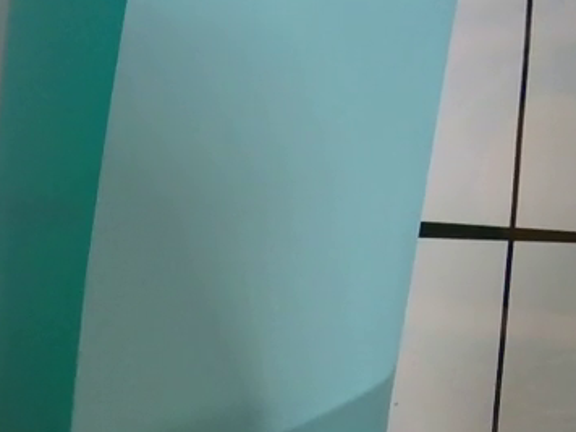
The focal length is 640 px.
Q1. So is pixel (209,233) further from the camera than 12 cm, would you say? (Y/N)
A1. N.

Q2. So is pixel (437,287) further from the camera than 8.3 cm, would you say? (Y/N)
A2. Y.

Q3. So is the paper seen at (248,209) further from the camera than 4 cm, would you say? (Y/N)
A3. Y.

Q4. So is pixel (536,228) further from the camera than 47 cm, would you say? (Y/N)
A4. N.

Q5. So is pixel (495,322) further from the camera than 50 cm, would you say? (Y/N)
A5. N.

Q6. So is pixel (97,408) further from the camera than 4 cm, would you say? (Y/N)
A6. Y.

